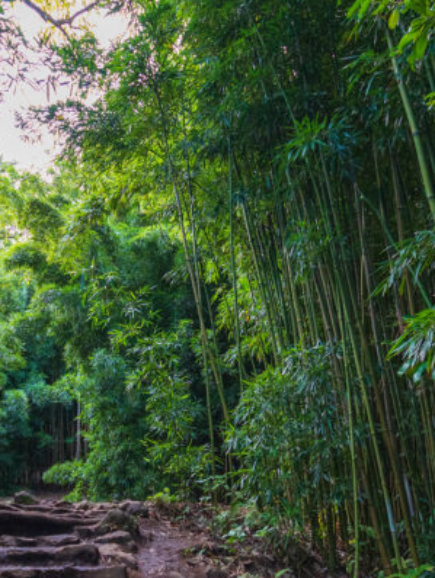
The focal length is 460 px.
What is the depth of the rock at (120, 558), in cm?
247.9
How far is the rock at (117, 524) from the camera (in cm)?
304.1
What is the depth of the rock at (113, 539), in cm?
278.3
